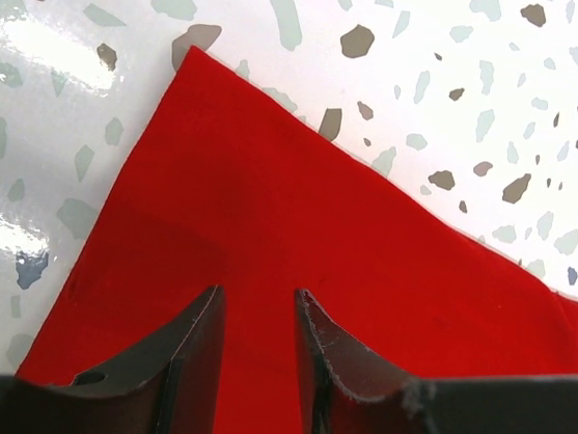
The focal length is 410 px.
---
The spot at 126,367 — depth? 0.076 metres from the camera.
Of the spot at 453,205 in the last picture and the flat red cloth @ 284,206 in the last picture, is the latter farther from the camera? no
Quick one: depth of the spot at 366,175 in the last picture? Estimated at 0.206 metres.
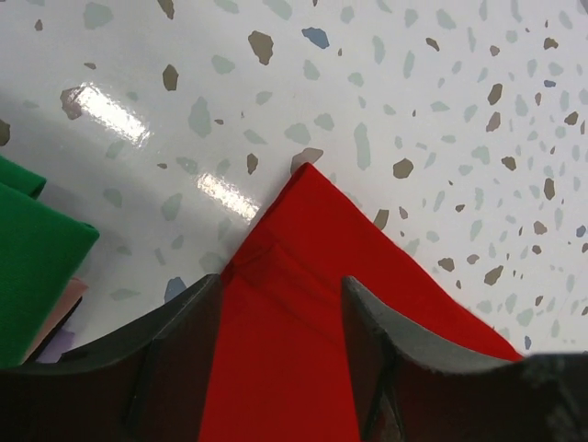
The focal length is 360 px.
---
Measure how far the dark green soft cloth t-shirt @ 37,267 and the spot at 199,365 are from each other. Straight line: 0.066 metres.
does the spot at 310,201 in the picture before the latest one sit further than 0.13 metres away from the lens yes
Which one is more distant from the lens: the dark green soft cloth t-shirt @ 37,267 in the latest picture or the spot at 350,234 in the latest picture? The spot at 350,234 in the latest picture.
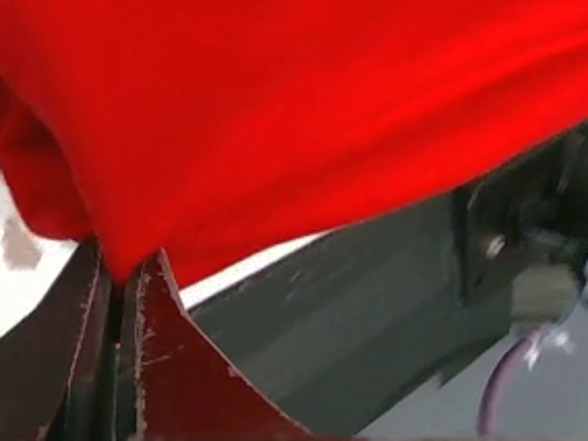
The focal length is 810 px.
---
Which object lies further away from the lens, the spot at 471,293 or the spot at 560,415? The spot at 560,415 is the more distant one.
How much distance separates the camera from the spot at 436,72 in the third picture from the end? The depth is 0.220 metres.
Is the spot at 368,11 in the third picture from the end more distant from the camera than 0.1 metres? yes
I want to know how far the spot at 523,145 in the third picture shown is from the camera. 0.231 metres.
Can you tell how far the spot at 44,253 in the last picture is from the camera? About 0.254 metres from the camera.
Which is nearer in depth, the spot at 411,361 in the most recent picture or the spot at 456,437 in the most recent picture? the spot at 456,437 in the most recent picture
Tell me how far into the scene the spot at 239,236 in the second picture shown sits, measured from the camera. It's roughly 0.224 metres from the lens.
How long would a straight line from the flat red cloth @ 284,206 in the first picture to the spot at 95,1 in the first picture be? I get 0.117 metres.
